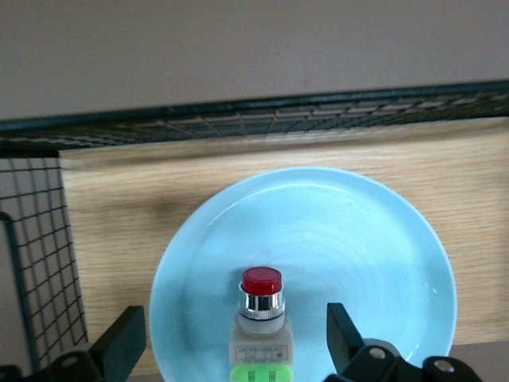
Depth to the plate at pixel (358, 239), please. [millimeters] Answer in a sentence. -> The depth is 211 mm.
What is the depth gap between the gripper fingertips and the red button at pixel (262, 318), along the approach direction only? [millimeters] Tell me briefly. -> 15 mm ahead.
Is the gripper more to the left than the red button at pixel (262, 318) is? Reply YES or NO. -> YES
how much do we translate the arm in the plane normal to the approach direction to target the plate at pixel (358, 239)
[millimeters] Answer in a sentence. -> It needs 80 mm to the right and 27 mm up.
